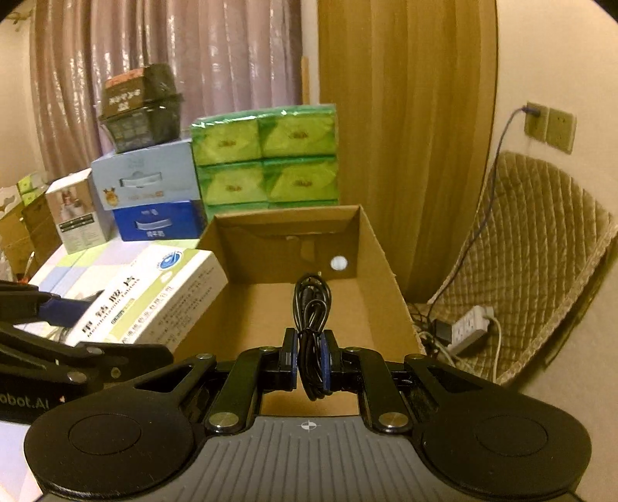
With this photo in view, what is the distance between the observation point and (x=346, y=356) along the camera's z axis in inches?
3.90

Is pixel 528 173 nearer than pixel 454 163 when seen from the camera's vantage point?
Yes

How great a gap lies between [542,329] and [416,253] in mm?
499

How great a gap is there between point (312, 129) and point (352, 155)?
0.271 metres

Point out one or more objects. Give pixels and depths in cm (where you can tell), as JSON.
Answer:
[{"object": "padded chair", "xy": [533, 247], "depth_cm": 47.8}, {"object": "dark container", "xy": [141, 108], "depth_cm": 42.1}, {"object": "coiled black cable", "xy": [311, 309]}]

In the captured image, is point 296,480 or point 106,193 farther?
point 106,193

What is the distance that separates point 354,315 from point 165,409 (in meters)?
0.362

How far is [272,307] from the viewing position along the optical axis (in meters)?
0.421

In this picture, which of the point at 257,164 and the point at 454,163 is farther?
the point at 454,163

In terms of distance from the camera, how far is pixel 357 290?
0.442 meters

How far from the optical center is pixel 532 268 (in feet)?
1.579

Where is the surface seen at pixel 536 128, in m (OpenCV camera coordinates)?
(0.536, -0.328, 0.459)

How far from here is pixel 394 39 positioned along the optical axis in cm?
50.7

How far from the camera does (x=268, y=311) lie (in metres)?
0.414

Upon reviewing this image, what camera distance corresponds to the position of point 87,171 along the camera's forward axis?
1.741 ft

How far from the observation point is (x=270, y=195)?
516mm

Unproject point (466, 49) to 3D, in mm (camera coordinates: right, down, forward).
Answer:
(413, -567, 505)

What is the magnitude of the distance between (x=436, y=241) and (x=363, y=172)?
0.344m
